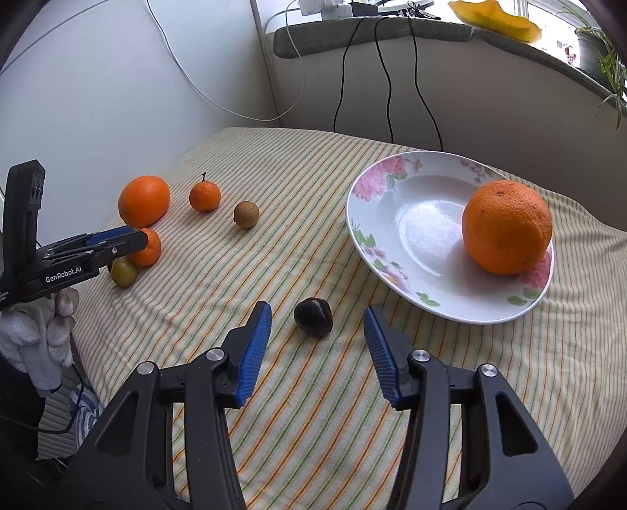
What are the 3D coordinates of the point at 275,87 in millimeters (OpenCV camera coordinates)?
(-97, -396, 496)

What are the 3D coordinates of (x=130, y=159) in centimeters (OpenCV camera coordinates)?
(-32.3, -15.5, 31.1)

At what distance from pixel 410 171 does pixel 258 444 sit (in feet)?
0.814

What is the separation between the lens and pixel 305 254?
194mm

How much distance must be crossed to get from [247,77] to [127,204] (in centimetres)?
40.8

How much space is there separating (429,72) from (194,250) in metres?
0.443

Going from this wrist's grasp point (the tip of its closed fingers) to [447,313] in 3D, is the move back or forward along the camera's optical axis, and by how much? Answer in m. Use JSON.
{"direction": "back", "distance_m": 0.018}

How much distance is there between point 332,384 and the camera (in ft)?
0.405

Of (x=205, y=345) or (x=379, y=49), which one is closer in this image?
(x=205, y=345)

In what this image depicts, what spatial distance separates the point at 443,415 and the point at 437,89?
1.497 ft

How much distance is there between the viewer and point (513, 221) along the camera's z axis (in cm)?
10.7

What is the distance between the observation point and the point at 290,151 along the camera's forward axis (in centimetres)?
30.8

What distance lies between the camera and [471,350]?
118mm

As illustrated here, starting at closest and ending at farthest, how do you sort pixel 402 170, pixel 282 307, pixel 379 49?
1. pixel 282 307
2. pixel 402 170
3. pixel 379 49

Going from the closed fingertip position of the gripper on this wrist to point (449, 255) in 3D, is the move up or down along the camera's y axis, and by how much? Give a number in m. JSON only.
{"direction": "up", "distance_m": 0.031}

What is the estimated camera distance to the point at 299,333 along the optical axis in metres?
0.148

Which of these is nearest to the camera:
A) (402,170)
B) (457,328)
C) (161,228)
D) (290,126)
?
(457,328)

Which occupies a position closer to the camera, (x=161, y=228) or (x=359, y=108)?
(x=161, y=228)

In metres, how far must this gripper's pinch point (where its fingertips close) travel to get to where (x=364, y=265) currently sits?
0.066

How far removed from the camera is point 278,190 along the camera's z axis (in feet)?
0.843

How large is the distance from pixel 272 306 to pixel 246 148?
0.277 m

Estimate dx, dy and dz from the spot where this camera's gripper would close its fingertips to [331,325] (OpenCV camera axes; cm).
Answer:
(0.9, 1.1, 1.2)

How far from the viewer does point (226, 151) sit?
35.8 centimetres

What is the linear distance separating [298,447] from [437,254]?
163 millimetres

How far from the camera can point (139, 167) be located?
33.3cm

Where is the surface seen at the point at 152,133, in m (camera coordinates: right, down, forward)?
(-0.294, -0.206, 0.327)

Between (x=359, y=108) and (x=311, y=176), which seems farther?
(x=359, y=108)
